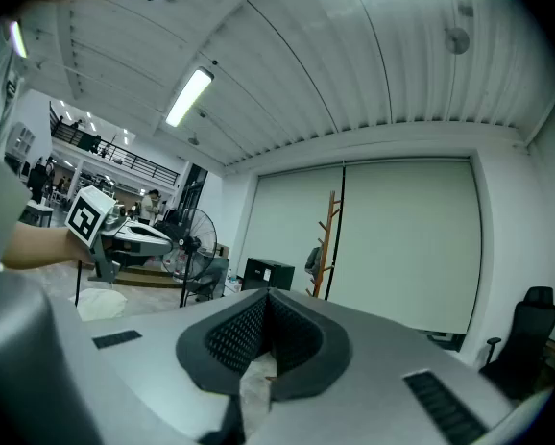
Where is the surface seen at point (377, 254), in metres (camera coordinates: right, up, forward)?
(1.119, -0.352, 1.432)

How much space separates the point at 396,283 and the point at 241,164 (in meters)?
3.360

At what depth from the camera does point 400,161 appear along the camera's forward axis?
1442 mm

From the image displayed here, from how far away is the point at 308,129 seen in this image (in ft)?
6.177

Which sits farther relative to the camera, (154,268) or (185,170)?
(185,170)

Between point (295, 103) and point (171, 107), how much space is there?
1.807 metres

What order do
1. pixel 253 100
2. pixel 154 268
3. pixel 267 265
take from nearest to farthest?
pixel 267 265, pixel 253 100, pixel 154 268

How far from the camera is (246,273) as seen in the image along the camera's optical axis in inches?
58.22

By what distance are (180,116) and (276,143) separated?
1561 millimetres

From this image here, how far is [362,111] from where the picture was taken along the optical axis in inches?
53.52

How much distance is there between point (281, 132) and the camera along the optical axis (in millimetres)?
2050

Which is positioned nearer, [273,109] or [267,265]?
[267,265]

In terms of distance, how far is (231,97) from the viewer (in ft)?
4.897

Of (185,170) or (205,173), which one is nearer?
(205,173)

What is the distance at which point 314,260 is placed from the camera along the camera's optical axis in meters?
1.001

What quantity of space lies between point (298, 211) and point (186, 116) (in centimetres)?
245.0

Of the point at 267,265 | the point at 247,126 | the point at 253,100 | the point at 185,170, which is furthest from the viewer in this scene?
the point at 185,170

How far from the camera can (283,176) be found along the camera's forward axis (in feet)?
8.504

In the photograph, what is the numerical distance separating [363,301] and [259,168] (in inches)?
106.08

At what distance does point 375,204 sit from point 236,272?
8.512 ft

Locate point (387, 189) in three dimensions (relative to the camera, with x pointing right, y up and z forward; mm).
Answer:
(1326, 390, 1505)

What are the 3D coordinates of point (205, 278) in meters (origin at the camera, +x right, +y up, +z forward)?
(-1.169, -0.909, 2.112)

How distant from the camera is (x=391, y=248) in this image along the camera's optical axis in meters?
1.356
